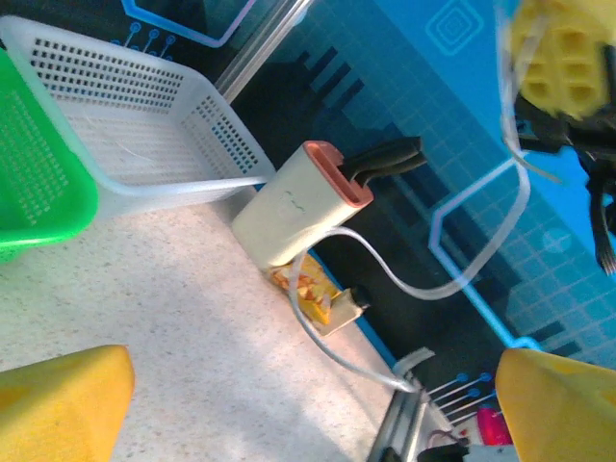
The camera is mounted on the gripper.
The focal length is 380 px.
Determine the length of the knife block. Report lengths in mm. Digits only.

209

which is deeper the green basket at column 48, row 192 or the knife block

knife block

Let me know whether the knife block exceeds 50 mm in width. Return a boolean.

True

